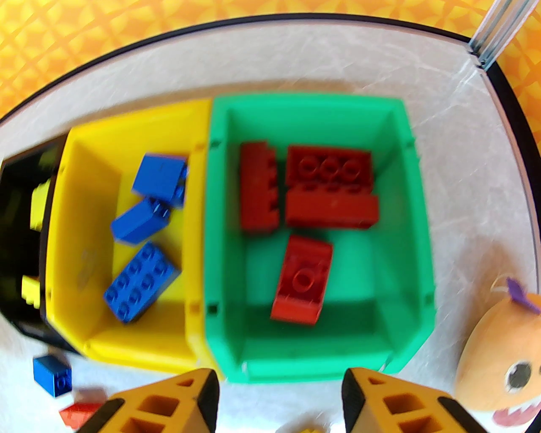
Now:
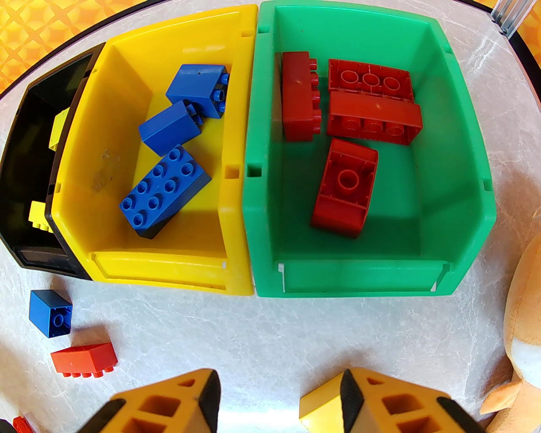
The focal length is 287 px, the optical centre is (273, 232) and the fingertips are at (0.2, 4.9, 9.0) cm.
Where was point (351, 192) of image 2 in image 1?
[306, 290]
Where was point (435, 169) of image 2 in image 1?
[388, 263]
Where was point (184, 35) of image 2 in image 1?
[142, 130]
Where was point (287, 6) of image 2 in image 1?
[240, 106]
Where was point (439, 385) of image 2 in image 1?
out of view
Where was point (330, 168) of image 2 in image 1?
[287, 270]
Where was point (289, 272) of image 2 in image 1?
[252, 367]
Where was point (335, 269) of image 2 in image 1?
[289, 366]
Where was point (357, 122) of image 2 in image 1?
[313, 220]
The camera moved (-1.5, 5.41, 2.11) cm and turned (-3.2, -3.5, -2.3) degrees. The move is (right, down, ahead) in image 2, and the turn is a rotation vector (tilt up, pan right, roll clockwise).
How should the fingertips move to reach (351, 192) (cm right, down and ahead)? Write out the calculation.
In image 1: (306, 290)
Lens distortion: small
Without the rotation = (306, 290) rotated by (3.2, 3.5, 2.3) degrees = (321, 276)
Parallax in y = 276 - 192 = 84 px
Pixels from centre = 276 - 232 = 44 px
Depth = (focal length * move down - pixels from centre * move ahead) / parallax = (287 * 5.41 - 44 * 2.11) / 84 = (1552.67 - 92.84) / 84 = 1459.83 / 84 = 17.4 cm
Right of the camera ≈ 4.9 cm
Down from the camera ≈ -2.5 cm
Offset = (right, down, depth) - fingertips = (4.9, -2.5, 17.4) - (0.2, 4.9, 9.0) = (4.7, -7.4, 8.4) cm
Between the fingers? no
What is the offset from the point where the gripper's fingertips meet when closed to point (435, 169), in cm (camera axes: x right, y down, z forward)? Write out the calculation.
In image 1: (388, 263)
Lens distortion: too large to triangulate
Depth by eye ≈ 15.3 cm
Right of the camera ≈ 10.2 cm
Down from the camera ≈ -4.0 cm
Offset = (right, down, depth) - fingertips = (10.2, -4.0, 15.3) - (0.2, 4.9, 9.0) = (10.0, -8.9, 6.3) cm
Between the fingers? no
